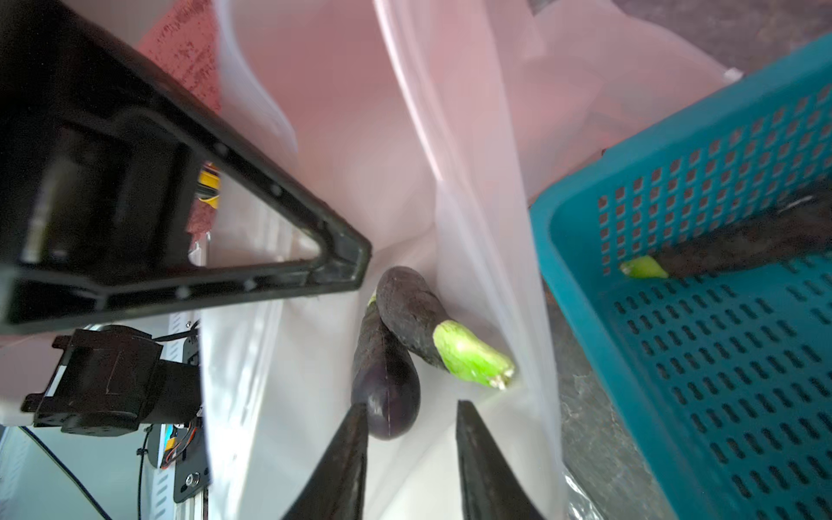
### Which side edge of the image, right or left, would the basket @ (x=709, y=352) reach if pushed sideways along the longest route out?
Left

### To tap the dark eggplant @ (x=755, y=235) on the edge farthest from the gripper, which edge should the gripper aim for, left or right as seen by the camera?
Right

